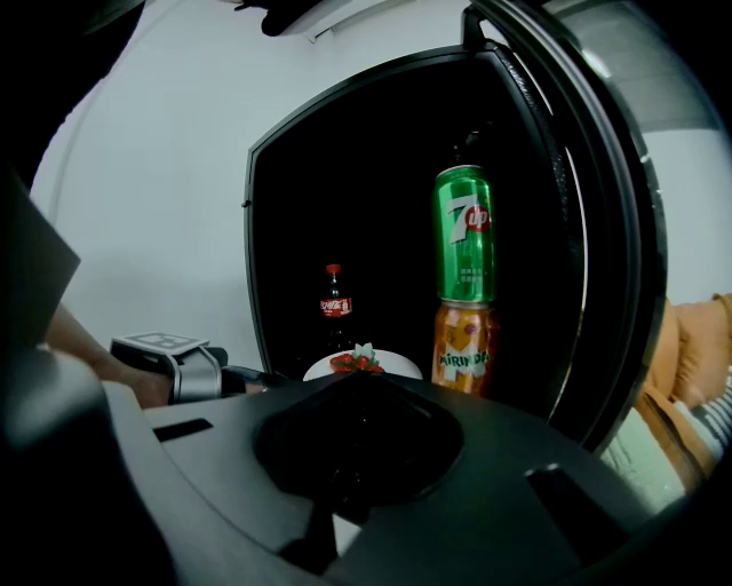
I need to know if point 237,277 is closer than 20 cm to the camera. Nope
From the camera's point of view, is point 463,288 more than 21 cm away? Nope
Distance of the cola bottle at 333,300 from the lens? Estimated at 29.1 cm.
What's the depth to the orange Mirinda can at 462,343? The depth is 12.1 cm.
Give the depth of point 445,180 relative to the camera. Maybe 11.7 cm.
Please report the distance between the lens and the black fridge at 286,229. I'd estimate 25.9 cm.
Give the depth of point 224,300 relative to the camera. 44.1 cm.
